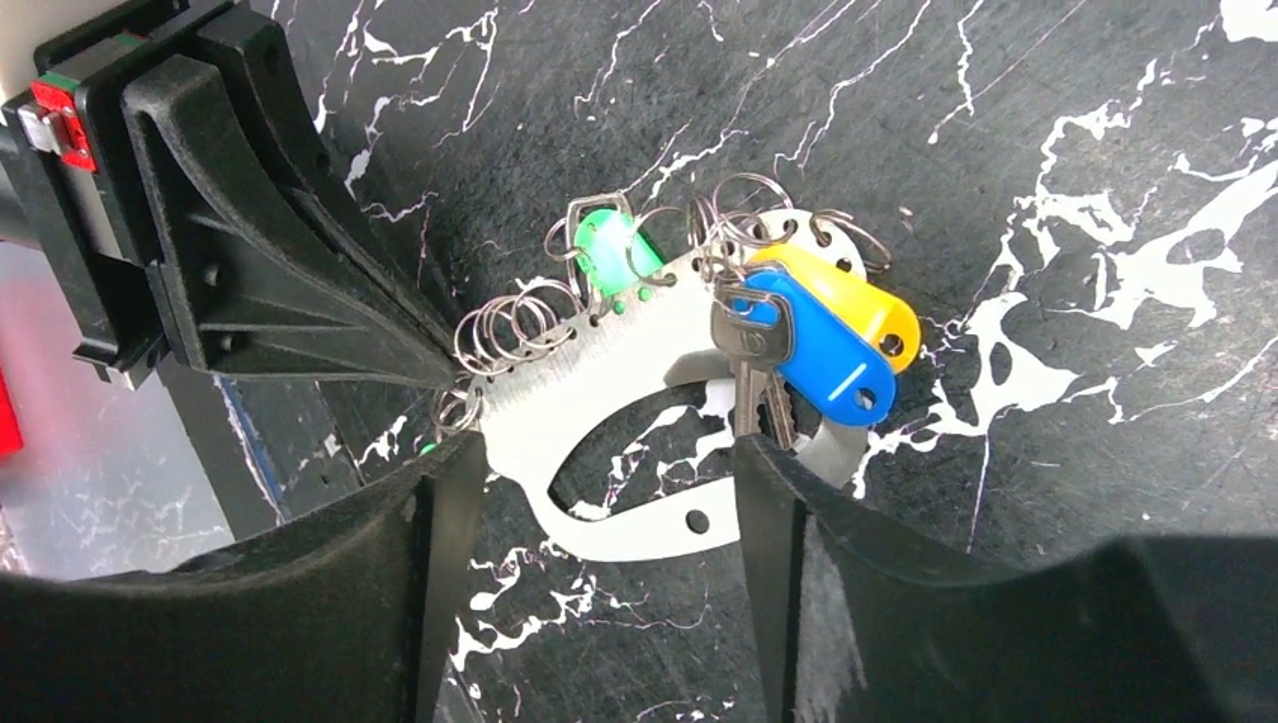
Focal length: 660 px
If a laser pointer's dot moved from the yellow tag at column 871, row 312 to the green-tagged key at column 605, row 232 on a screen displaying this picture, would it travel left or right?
left
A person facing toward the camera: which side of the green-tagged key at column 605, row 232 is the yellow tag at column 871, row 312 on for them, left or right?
left
